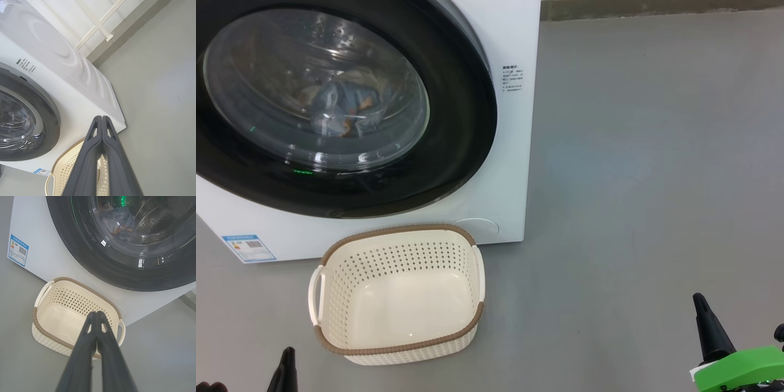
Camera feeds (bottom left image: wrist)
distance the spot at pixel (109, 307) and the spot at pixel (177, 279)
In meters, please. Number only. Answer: 0.258
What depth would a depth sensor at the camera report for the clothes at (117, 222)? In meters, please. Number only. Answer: 0.402
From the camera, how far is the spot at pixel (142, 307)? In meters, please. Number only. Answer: 0.514
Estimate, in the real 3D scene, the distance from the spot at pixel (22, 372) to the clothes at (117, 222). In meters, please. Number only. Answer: 0.511
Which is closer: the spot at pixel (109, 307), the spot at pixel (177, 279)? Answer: spot at pixel (177, 279)
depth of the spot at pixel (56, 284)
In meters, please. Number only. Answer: 0.442
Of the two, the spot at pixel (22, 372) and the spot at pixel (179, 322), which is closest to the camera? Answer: spot at pixel (22, 372)
